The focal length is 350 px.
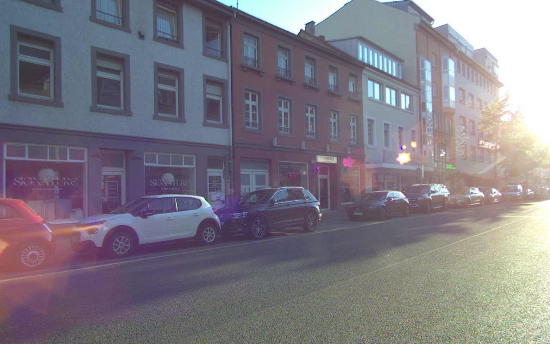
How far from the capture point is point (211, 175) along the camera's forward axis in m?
15.6

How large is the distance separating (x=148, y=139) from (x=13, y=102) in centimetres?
439

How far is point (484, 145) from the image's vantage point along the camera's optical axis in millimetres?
46486

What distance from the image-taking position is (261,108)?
706 inches

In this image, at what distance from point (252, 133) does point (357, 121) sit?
33.3 feet

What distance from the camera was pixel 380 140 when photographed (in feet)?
87.9

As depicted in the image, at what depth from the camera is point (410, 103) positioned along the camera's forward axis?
31.6 m

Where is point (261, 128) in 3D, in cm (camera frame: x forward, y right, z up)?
(1783, -71, 213)

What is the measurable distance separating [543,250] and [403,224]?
21.8ft

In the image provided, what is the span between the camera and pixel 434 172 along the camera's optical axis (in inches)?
1236

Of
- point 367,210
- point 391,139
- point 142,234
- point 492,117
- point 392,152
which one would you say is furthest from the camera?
point 492,117

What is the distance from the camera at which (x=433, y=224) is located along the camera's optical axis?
14.3m

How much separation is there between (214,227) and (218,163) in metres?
6.90

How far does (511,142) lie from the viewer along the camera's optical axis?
35.4m

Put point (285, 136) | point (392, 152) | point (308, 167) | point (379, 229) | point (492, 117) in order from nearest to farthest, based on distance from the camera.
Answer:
point (379, 229) → point (285, 136) → point (308, 167) → point (392, 152) → point (492, 117)

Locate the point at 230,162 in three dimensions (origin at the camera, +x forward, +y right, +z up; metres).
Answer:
(12.98, -1.66, 0.35)

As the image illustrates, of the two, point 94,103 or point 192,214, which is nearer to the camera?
point 192,214

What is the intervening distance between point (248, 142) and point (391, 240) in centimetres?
893

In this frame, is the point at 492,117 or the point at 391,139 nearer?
the point at 391,139

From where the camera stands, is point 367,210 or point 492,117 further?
point 492,117

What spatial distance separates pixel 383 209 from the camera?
17489 mm

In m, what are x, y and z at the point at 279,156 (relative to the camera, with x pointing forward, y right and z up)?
(18.58, 0.20, 0.79)

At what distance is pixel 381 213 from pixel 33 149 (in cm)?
1459
